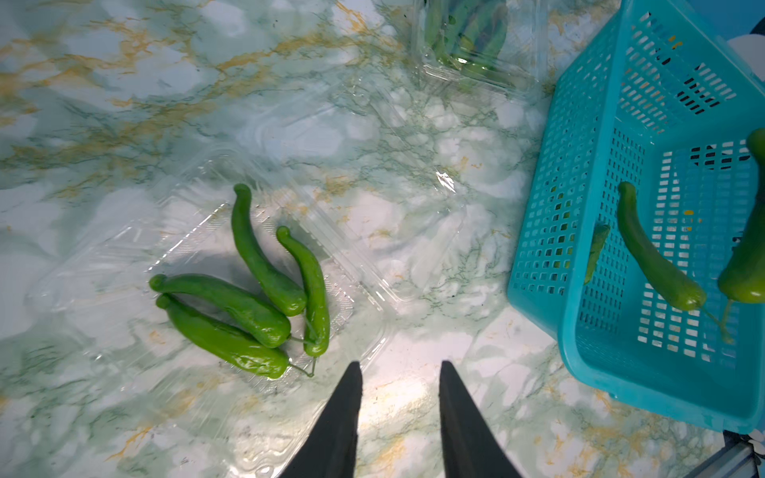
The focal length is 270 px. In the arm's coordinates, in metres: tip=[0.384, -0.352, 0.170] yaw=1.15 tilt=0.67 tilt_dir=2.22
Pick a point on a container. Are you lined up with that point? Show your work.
Container: at (343, 289)
Where the gripper would land if lowered vertically: (334, 305)
Gap right in the picture ≈ 0.007 m
Gap up in the picture ≈ 0.013 m
Picture right, in the arm's axes = (cos(yaw), sin(yaw)) = (cos(1.15), sin(1.15)) = (0.408, 0.913)
Picture up, in the arm's axes = (-sin(yaw), cos(yaw)) = (-0.913, 0.408)
Move = gap right × picture right + gap up × picture up = 0.007 × (0.408, 0.913) + 0.013 × (-0.913, 0.408) = (-0.009, 0.012) m
Goal = tip + move = (0.384, -0.352) + (-0.009, 0.012) = (0.375, -0.340) m
Length of the move = √((-0.009)² + 0.012²) = 0.015 m
Lined up (within 0.02 m)? 0.015 < 0.02, so yes
